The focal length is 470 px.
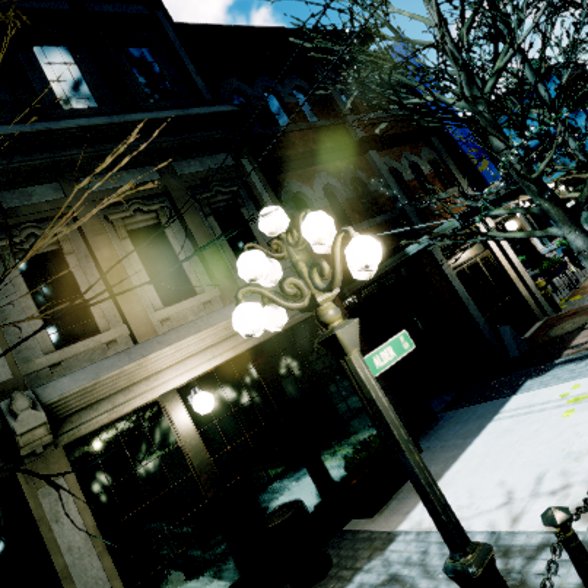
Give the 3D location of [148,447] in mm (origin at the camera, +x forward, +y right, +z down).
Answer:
(6261, -1928, 1989)

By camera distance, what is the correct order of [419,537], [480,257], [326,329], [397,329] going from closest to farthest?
[326,329] → [419,537] → [397,329] → [480,257]

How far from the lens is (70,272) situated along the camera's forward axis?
657 cm

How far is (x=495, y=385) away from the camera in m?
9.75

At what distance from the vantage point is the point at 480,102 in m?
7.25

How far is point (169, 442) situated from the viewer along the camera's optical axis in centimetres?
643

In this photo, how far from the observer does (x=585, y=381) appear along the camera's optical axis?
294 inches

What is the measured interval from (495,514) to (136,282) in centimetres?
554

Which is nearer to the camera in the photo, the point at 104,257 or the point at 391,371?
the point at 104,257

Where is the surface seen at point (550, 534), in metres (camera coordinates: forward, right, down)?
(4.59, 2.38, 2.22)

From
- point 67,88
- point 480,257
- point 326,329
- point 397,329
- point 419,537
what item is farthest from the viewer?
point 480,257

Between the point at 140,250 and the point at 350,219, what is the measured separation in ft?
17.1

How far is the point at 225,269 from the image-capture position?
7.72m

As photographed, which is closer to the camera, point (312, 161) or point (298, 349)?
point (298, 349)

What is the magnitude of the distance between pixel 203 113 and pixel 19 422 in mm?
5992

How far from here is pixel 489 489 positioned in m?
5.98

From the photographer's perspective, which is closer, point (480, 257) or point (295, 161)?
point (295, 161)

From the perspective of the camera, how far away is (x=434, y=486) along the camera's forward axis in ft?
11.1

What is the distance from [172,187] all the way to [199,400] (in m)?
3.62

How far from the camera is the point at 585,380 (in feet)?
24.7

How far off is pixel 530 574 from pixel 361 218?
7.71m

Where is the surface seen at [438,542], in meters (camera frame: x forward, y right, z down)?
(5.50, 1.61, 2.75)

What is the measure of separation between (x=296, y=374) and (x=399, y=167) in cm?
705
